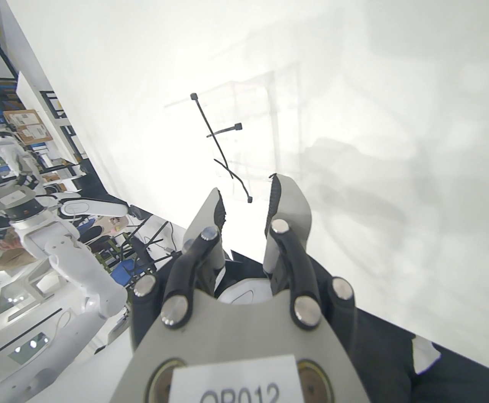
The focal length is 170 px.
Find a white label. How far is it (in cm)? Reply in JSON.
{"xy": [270, 379], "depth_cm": 4.3}
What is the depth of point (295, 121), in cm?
14.2
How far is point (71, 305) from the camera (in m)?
3.907
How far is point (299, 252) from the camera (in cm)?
7.6
